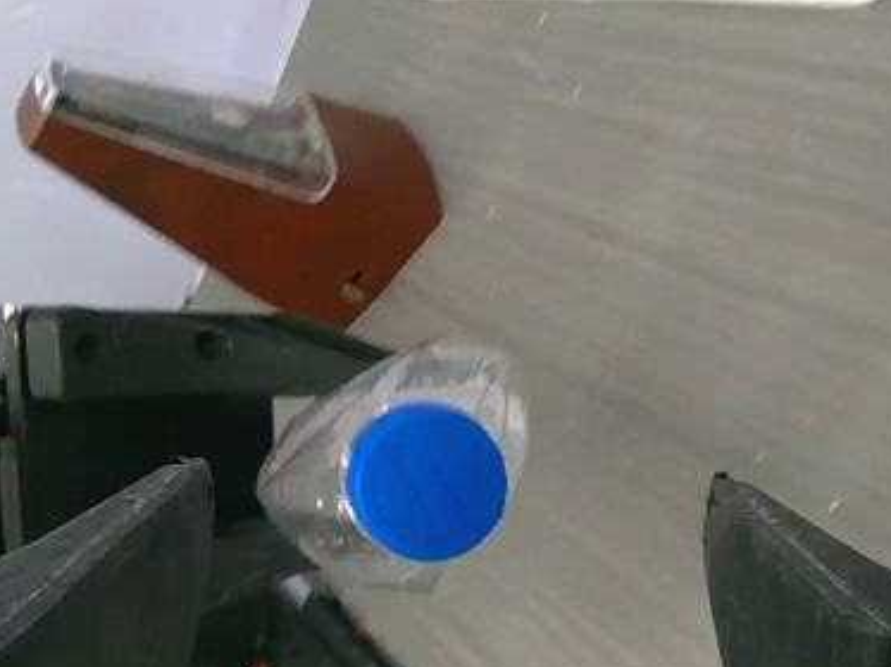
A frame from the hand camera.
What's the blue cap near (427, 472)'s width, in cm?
3.1 cm
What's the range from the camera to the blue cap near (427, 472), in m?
Somewhere near 0.193 m.
